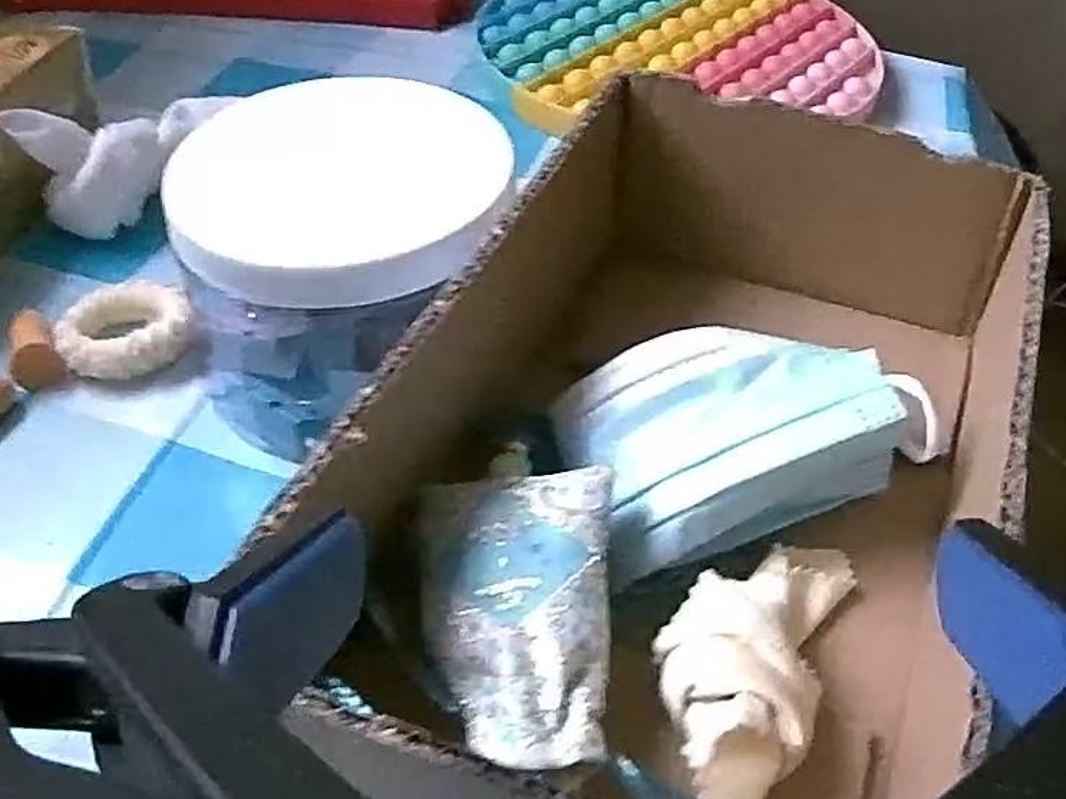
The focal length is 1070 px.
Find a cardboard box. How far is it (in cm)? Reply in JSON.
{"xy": [686, 208], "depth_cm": 34.5}
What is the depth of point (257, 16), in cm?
51.2
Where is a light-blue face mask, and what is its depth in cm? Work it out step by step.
Location: (726, 435)
Endpoints: (709, 327), (784, 527)
Size in the image = √((784 − 709)² + (527 − 327)²) = 214 px
Real size ≈ 5.6 cm
Depth = focal length × real size / size in the image = 1070 × 5.6 / 214 = 28.0 cm
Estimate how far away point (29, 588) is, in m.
0.237
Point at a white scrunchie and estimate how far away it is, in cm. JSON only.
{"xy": [144, 350], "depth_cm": 29.8}
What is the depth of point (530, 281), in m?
0.290
